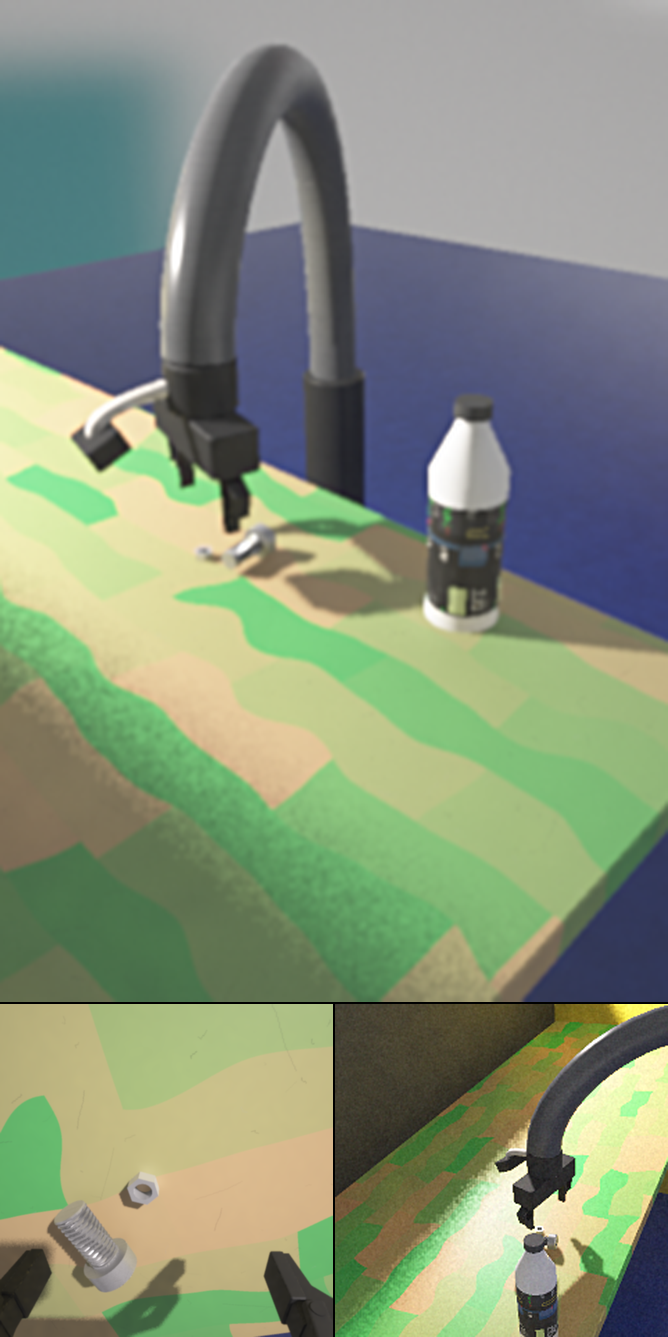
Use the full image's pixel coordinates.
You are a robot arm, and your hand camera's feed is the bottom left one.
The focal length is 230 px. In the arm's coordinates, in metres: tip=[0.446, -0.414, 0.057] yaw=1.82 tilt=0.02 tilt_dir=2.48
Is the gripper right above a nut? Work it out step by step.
Nut: at (140, 1194)
Where the gripper would land: (159, 1201)
Offset right in the picture ≈ -0.011 m
Offset up in the picture ≈ 0.008 m
Picture right, in the arm's axes = (cos(yaw), sin(yaw)) = (cos(1.82), sin(1.82)) = (-0.247, 0.969)
Picture up, in the arm's axes = (-sin(yaw), cos(yaw)) = (-0.969, -0.247)
Move = offset right · picture right + offset up · picture up = -0.011 · (-0.247, 0.969) + 0.008 · (-0.969, -0.247) = (-0.005, -0.013) m
Goal = tip + move = (0.446, -0.414) + (-0.005, -0.013) = (0.441, -0.427) m
Length of the move = √((-0.005)² + (-0.013)²) = 0.014 m
Lined up (within 0.02 m)? 0.014 < 0.02, so yes
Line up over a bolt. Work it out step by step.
Bolt: at (97, 1247)
Where the gripper would land: (159, 1201)
Offset right in the picture ≈ -0.036 m
Offset up in the picture ≈ -0.017 m
Picture right, in the arm's axes = (cos(yaw), sin(yaw)) = (cos(1.82), sin(1.82)) = (-0.247, 0.969)
Picture up, in the arm's axes = (-sin(yaw), cos(yaw)) = (-0.969, -0.247)
Move = offset right · picture right + offset up · picture up = -0.036 · (-0.247, 0.969) + (-0.017) · (-0.969, -0.247) = (0.025, -0.031) m
Goal = tip + move = (0.446, -0.414) + (0.025, -0.031) = (0.471, -0.445) m
Length of the move = √(0.025² + (-0.031)²) = 0.040 m
Lined up before moving (within 0.02 m)? 0.040 ≥ 0.02, so no
